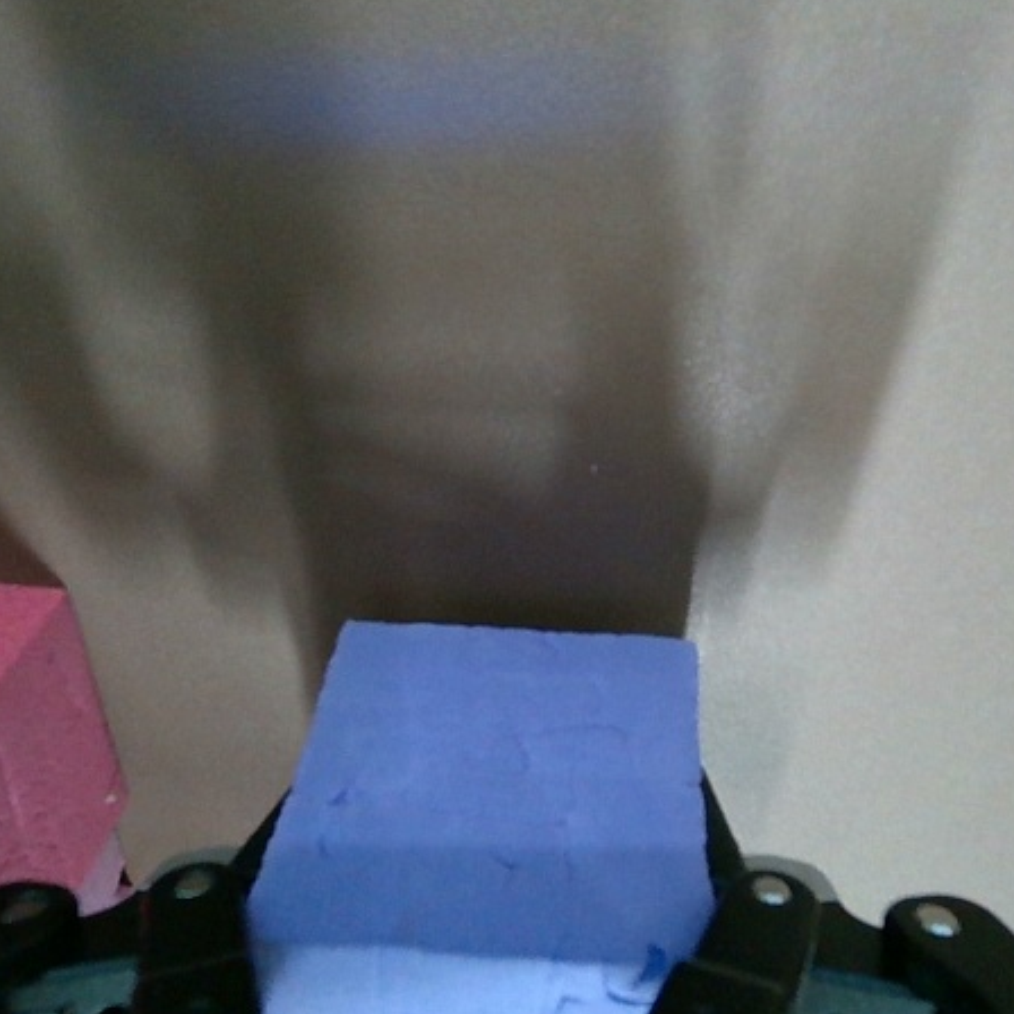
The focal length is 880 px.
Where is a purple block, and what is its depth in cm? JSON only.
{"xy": [496, 795], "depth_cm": 12.3}
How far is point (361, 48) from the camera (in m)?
0.108
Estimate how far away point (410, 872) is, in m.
0.113
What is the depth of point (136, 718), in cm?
17.6
